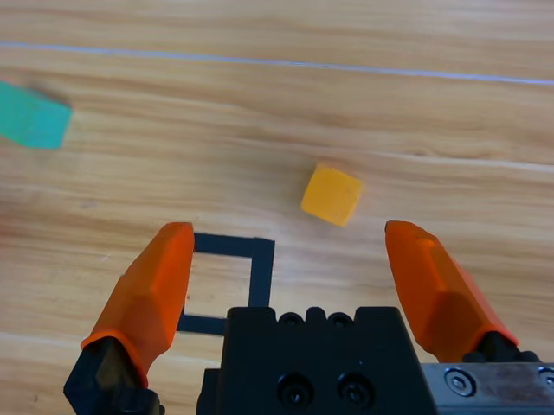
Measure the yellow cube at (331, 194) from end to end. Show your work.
Actual size ~ 4.1 cm
Edges: (321, 218), (342, 172)
Size in pixels = sqrt((342 - 321)**2 + (218 - 172)**2) = 51 px
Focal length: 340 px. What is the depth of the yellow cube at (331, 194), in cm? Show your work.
Distance = focal length * actual size / size in pixels = 340 * 4.1 / 51 = 27.3 cm
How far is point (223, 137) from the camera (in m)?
0.30
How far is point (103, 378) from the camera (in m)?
0.08
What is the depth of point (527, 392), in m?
0.07
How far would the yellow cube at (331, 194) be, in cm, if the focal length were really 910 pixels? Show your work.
Distance = focal length * actual size / size in pixels = 910 * 4.1 / 51 = 73.2 cm
